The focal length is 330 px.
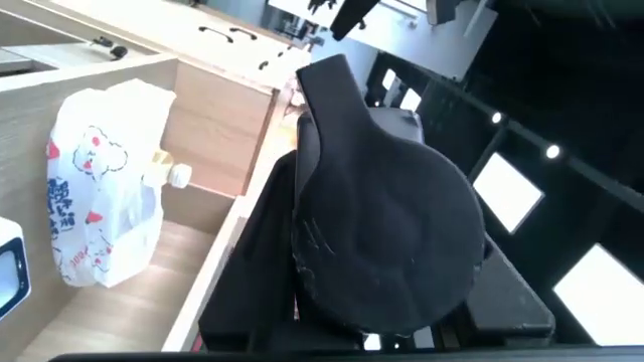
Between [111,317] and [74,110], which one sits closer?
[74,110]

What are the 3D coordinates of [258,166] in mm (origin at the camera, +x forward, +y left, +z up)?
(911, 175, 38)

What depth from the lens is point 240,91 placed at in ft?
2.780

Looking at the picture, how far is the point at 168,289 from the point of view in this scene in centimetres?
77.5

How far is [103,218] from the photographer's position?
473mm

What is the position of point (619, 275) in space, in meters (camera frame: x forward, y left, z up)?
(2.146, -1.952, -0.624)

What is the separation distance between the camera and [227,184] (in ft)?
3.095

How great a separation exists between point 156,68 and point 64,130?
35.2cm

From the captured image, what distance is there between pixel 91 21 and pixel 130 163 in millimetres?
553

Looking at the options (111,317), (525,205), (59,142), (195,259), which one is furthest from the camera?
(525,205)

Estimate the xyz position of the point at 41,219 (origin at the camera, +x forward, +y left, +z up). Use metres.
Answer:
(0.498, 0.427, -0.061)

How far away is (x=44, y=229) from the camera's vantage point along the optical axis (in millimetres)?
513

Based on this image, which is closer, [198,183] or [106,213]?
[106,213]

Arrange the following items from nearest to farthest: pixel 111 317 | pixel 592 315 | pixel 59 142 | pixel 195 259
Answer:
pixel 59 142, pixel 111 317, pixel 195 259, pixel 592 315

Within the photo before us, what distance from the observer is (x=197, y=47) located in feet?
3.151

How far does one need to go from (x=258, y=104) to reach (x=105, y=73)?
37.4 cm

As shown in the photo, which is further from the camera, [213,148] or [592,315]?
[592,315]

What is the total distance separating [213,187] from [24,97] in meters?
0.570

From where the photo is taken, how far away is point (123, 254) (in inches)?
22.33

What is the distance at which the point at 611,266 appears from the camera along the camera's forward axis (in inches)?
86.77

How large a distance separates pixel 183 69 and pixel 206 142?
0.191 metres

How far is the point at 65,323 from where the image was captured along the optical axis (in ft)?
2.054

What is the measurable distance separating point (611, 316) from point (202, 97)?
2761 millimetres
